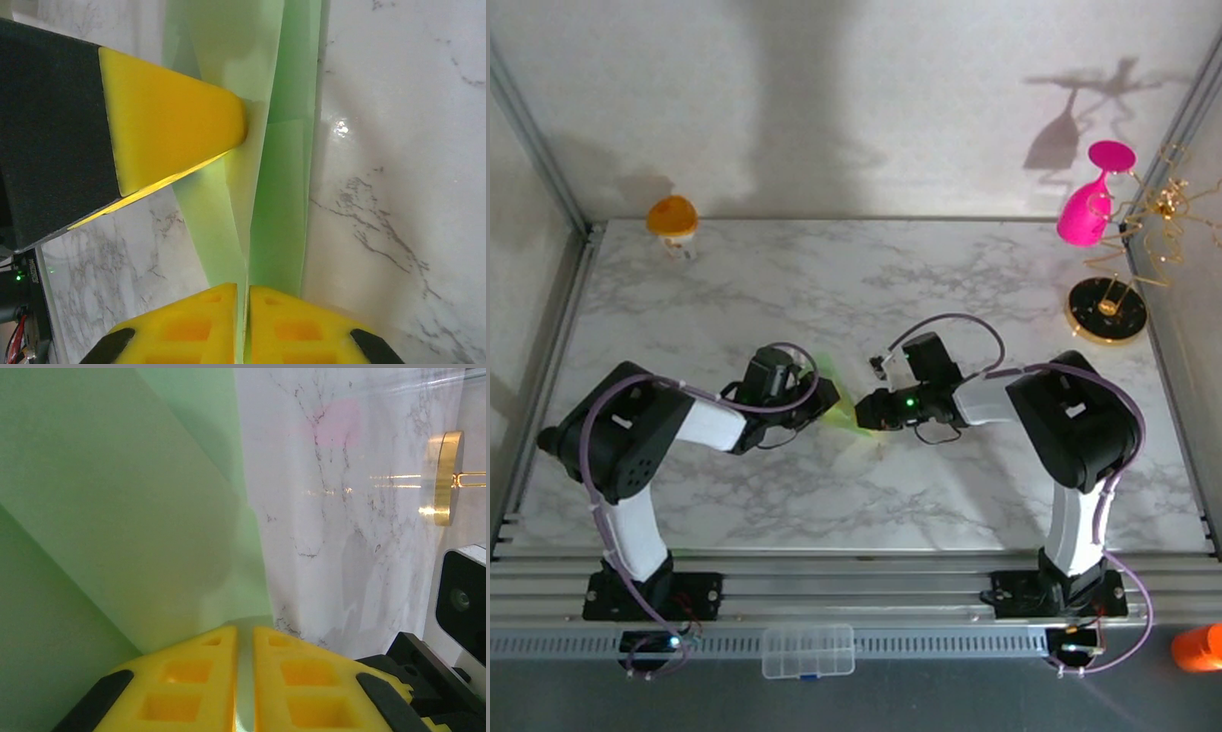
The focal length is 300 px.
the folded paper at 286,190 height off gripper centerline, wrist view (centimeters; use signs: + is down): -3
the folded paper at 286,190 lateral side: right
